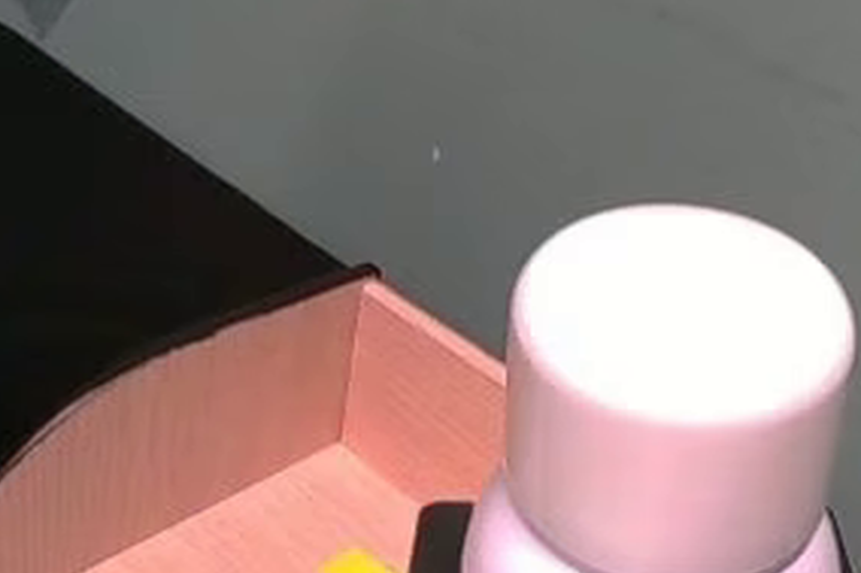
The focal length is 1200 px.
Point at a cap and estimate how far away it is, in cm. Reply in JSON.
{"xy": [683, 341], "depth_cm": 11.4}
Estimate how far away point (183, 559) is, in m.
0.289
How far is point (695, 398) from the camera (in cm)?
10.7
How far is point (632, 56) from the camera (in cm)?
45.4
